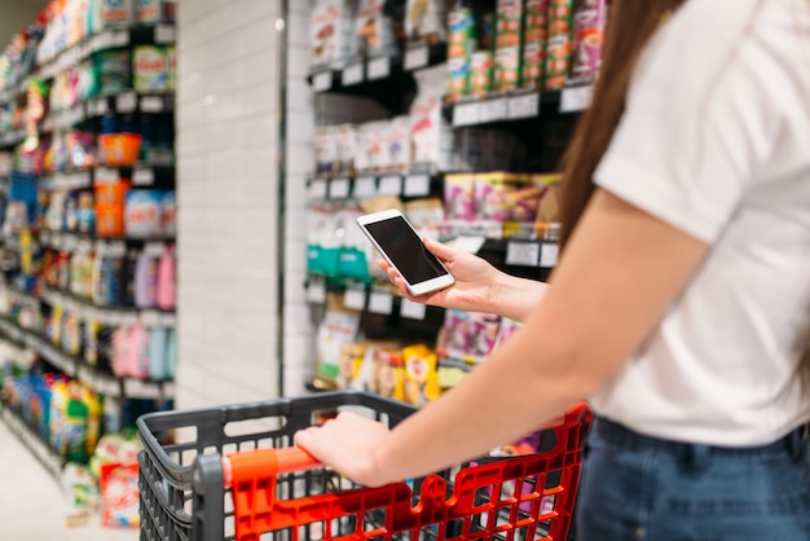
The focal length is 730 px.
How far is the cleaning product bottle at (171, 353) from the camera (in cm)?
351.3
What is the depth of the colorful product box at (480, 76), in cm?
203.5
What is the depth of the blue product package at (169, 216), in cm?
354.5
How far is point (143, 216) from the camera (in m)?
3.479
